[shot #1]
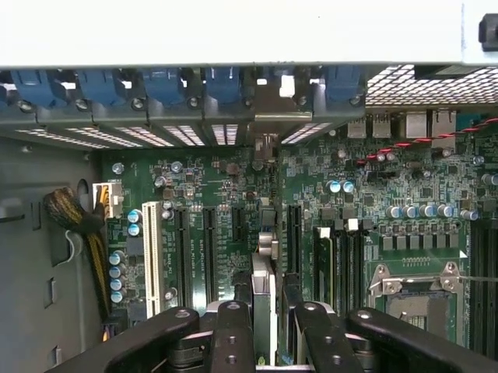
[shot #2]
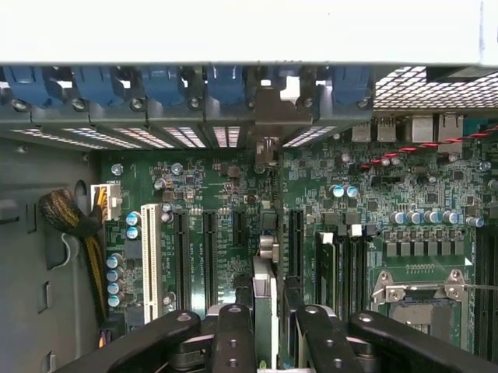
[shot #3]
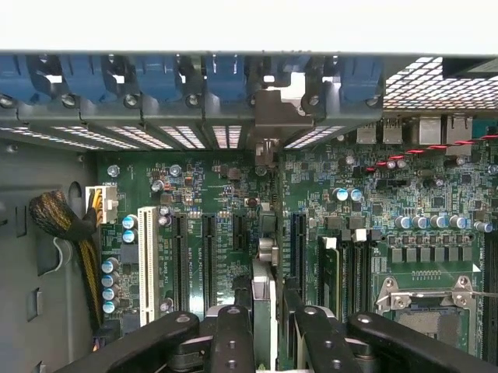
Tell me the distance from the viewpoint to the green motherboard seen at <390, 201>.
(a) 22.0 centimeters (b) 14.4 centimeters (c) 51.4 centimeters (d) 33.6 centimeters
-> a
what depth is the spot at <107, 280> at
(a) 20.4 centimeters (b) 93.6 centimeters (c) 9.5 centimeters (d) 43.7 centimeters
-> a
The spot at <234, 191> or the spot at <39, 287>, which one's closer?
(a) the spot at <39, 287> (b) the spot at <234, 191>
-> a
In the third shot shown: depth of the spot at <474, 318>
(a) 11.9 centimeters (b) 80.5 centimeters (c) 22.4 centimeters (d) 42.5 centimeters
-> c
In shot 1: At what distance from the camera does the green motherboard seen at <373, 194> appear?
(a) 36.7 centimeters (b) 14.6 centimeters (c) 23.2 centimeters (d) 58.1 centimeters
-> c
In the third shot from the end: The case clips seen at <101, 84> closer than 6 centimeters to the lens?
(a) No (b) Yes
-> a
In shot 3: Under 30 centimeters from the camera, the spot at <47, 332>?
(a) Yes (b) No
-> a
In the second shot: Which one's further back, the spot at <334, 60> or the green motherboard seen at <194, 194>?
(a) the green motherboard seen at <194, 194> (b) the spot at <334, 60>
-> a
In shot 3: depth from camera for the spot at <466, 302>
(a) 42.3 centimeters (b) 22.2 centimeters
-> b
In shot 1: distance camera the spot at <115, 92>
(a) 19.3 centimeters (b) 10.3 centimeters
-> b
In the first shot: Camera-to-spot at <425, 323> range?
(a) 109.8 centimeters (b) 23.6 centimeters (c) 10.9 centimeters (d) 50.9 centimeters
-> b
